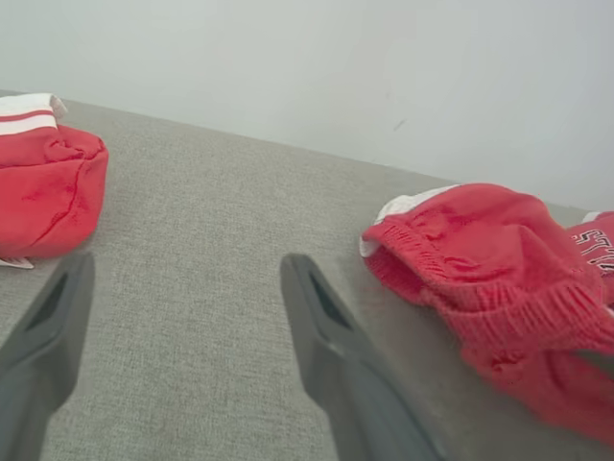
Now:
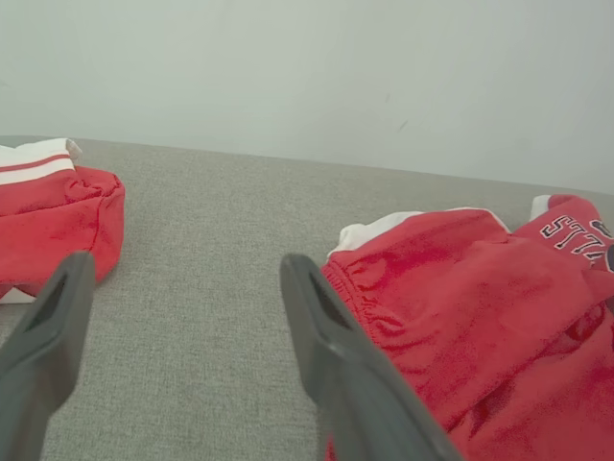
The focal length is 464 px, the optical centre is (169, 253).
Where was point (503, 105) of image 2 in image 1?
[502, 114]
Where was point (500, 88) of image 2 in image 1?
[502, 97]
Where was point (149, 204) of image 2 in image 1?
[134, 174]
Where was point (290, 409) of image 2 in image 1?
[259, 402]
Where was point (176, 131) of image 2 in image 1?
[170, 104]
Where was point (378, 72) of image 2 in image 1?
[383, 66]
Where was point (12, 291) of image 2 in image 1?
out of view
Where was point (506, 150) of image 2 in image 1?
[499, 160]
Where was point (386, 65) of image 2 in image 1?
[391, 60]
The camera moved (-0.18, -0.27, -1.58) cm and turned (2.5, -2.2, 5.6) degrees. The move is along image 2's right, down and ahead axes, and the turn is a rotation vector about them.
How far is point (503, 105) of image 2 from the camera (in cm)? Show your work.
Match in image 1: (502, 114)
Lens distortion: too large to triangulate
Depth: about 61.6 cm
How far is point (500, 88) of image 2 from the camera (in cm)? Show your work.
Match in image 1: (502, 97)
Lens distortion: too large to triangulate
Depth: about 60.6 cm
